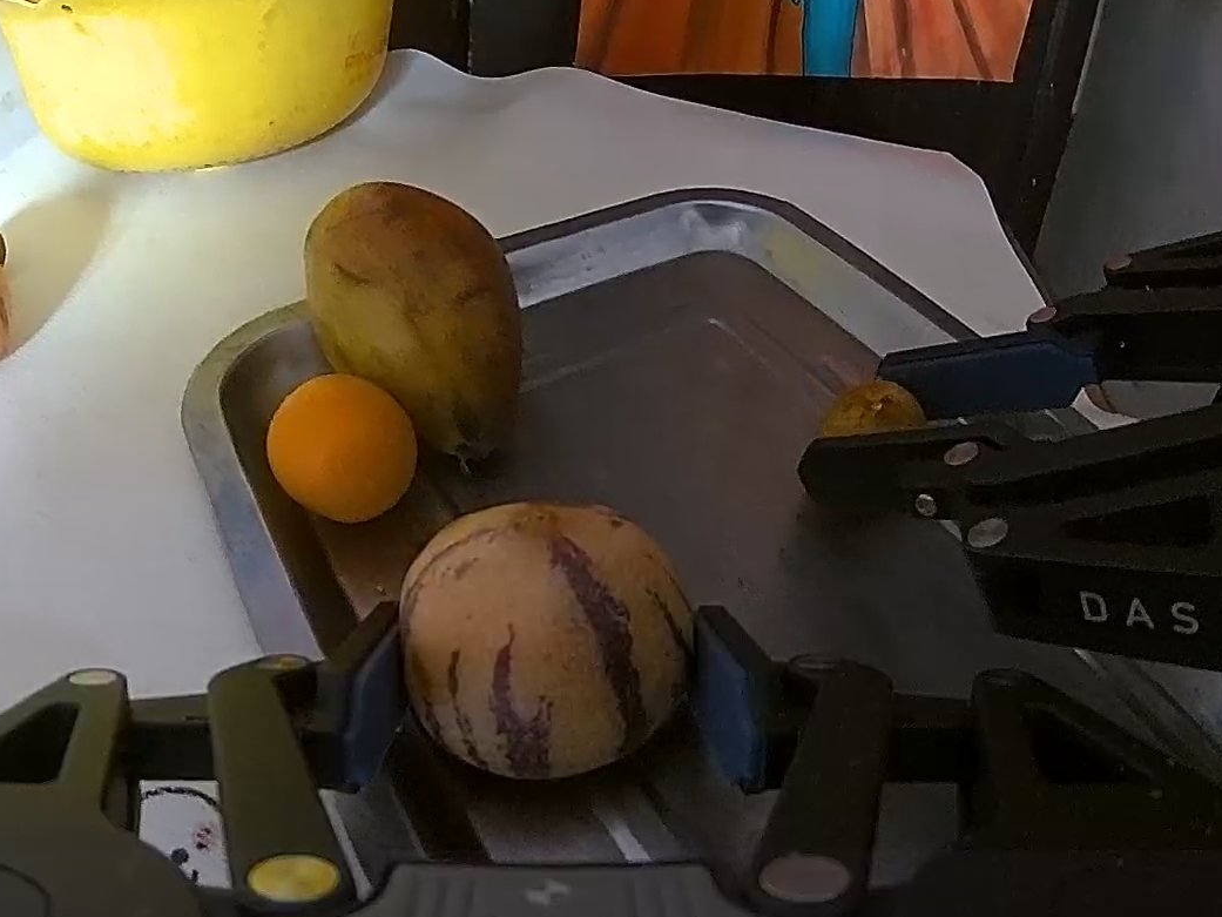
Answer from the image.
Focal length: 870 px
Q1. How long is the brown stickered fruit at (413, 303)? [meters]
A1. 0.067 m

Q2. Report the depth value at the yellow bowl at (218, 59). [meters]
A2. 0.290 m

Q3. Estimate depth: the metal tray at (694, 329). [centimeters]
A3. 25.7 cm

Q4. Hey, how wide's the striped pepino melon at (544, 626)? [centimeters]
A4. 4.5 cm

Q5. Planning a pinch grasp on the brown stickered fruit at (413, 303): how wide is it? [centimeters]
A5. 4.7 cm

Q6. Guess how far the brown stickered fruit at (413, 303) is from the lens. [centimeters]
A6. 19.7 cm

